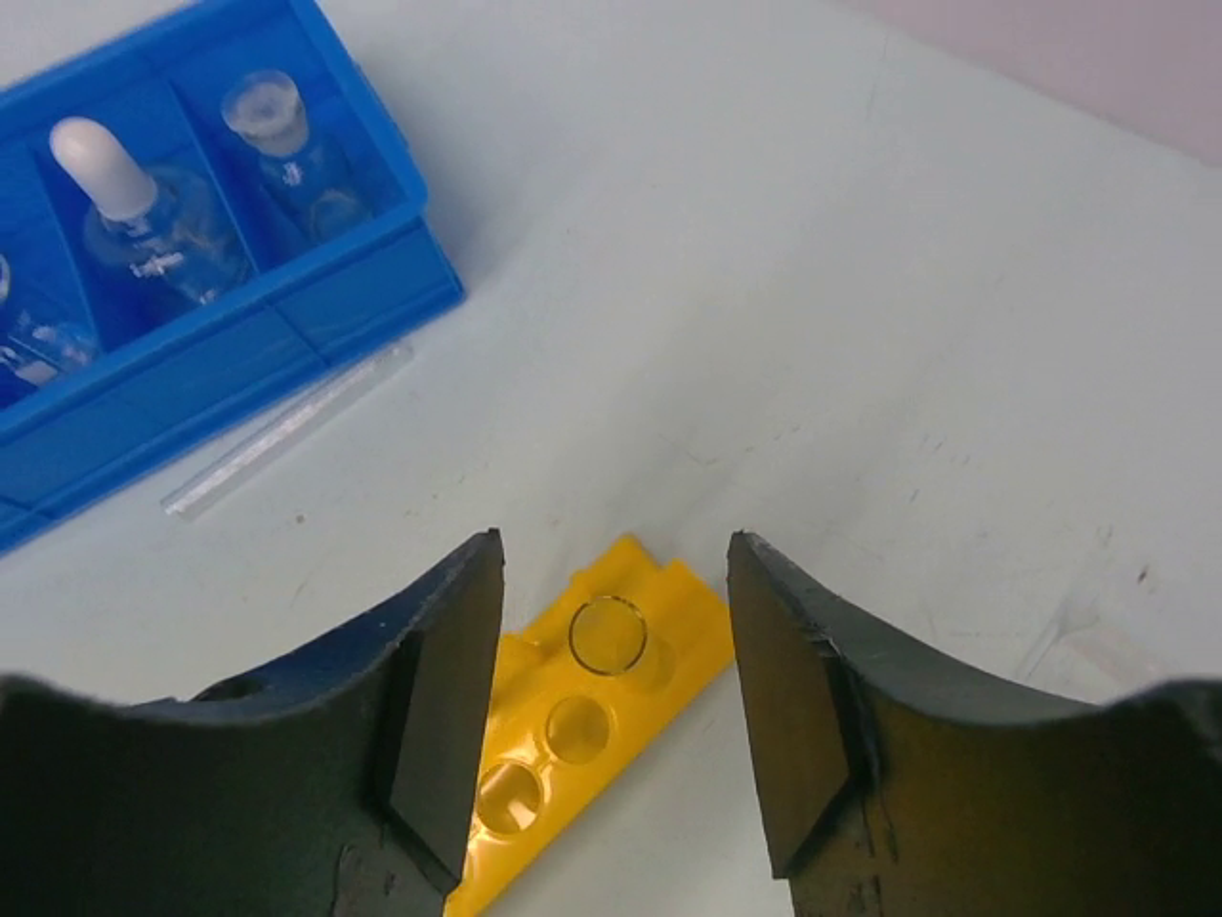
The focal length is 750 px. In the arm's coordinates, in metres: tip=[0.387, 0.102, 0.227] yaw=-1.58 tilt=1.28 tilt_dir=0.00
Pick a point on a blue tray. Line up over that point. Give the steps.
Blue tray: pixel (172, 383)
Where the gripper would land: (639, 643)
Offset right in the image ≈ -0.224 m
Offset up in the image ≈ 0.133 m
Image right, in the arm's axes = (cos(yaw), sin(yaw)) = (cos(-1.58), sin(-1.58)) = (-0.009, -1.000)
Image up, in the arm's axes = (-sin(yaw), cos(yaw)) = (1.000, -0.009)
Move = offset right × image right + offset up × image up = -0.224 × (-0.009, -1.000) + 0.133 × (1.000, -0.009) = (0.135, 0.223) m
New position = tip + move = (0.387, 0.102) + (0.135, 0.223) = (0.522, 0.325) m
Length of the move = √(0.135² + 0.223²) = 0.261 m
Lined up already (within 0.02 m)? 0.261 ≥ 0.02, so no
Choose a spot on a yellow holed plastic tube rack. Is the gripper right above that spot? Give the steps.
Yellow holed plastic tube rack: pixel (587, 686)
Where the gripper would land: (639, 643)
Offset right in the image ≈ -0.020 m
Offset up in the image ≈ -0.013 m
Image right, in the arm's axes = (cos(yaw), sin(yaw)) = (cos(-1.58), sin(-1.58)) = (-0.009, -1.000)
Image up, in the arm's axes = (-sin(yaw), cos(yaw)) = (1.000, -0.009)
Move = offset right × image right + offset up × image up = -0.020 × (-0.009, -1.000) + (-0.013) × (1.000, -0.009) = (-0.013, 0.020) m
New position = tip + move = (0.387, 0.102) + (-0.013, 0.020) = (0.374, 0.122) m
Length of the move = √((-0.013)² + 0.020²) = 0.024 m
Lined up (within 0.02 m)? 0.024 ≥ 0.02, so no
